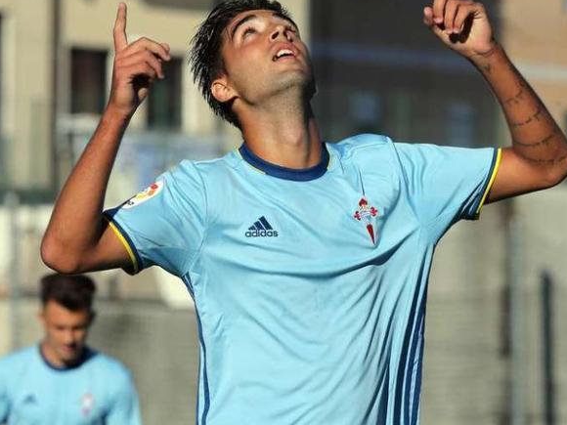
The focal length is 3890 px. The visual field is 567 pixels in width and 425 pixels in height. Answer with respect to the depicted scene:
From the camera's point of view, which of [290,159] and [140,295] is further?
[140,295]

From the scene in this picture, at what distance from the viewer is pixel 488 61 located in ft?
36.1

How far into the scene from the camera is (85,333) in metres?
19.8

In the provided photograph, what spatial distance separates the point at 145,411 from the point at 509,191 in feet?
56.0

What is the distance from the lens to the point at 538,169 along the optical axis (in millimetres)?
11249

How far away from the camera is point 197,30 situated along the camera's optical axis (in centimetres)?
1195

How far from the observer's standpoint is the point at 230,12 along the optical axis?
37.9ft

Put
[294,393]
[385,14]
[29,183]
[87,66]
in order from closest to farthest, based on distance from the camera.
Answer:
[294,393] → [29,183] → [87,66] → [385,14]

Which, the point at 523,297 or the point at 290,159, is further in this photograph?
the point at 523,297

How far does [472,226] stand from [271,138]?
2536 centimetres

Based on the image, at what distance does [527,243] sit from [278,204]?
2424cm

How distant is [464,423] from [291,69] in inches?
818

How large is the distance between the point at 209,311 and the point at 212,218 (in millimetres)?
259

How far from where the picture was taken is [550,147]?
11.2 metres

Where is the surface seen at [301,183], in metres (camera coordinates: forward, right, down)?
(10.99, 0.05, -0.08)

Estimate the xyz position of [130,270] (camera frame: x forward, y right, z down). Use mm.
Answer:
(10774, -424, 160)

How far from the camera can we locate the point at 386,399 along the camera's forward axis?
10.9 meters

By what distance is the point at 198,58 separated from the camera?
11.8 metres

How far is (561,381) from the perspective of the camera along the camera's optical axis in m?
32.4

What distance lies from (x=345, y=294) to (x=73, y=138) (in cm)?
2995

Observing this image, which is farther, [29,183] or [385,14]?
[385,14]

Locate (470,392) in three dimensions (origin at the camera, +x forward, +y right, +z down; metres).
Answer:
(31.54, 1.52, 1.46)

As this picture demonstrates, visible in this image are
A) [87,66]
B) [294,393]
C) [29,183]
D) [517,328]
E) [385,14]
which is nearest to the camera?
[294,393]
